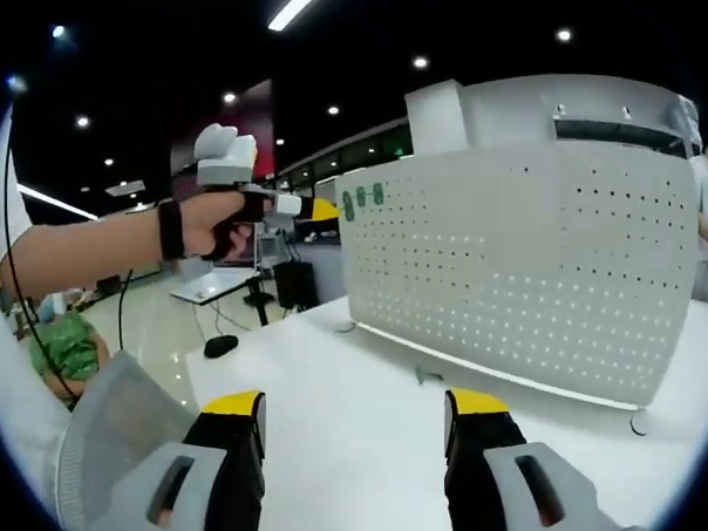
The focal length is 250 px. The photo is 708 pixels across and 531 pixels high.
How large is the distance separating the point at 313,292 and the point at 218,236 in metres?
2.62

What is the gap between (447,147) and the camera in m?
2.38

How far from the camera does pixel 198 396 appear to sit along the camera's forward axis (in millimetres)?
353

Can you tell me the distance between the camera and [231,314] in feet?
9.51

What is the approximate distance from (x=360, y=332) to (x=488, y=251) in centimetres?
36.5

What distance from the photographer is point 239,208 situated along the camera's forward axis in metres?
0.24

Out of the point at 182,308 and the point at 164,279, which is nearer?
the point at 182,308

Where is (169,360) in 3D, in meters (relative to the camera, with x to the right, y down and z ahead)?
(-1.845, 0.918, 1.827)

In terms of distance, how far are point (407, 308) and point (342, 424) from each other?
26.3 centimetres

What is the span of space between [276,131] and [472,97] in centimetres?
273.7

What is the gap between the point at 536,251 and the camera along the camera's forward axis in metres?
0.28

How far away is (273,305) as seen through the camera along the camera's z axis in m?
3.16

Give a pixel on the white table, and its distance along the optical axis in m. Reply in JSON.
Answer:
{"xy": [351, 375], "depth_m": 0.419}

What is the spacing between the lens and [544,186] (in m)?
0.24

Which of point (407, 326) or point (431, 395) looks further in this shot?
point (407, 326)

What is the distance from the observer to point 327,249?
2.61 m

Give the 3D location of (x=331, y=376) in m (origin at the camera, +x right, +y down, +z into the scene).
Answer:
(-0.042, 0.204, 0.422)

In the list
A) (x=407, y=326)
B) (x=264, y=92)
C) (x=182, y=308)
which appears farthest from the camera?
(x=182, y=308)
